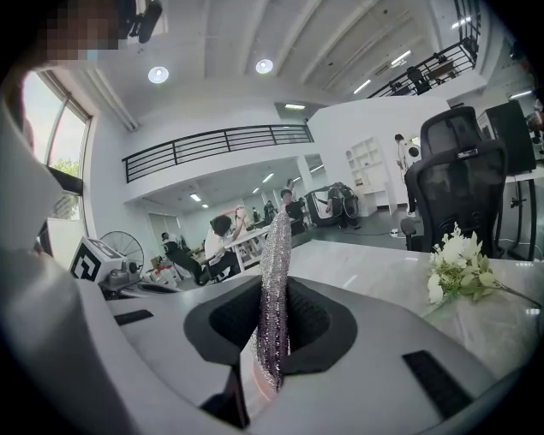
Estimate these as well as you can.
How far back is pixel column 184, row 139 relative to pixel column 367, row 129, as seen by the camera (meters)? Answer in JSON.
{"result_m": 0.47}
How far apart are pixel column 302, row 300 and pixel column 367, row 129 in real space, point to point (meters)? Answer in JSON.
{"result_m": 4.18}
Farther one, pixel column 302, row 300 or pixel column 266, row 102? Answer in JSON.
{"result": "pixel column 266, row 102"}
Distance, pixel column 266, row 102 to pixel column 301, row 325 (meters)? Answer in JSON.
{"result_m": 5.76}
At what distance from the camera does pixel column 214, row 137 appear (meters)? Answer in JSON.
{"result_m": 3.30}
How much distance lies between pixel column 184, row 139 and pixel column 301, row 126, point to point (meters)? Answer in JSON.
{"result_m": 4.12}
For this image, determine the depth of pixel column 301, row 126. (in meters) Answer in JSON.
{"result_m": 4.33}
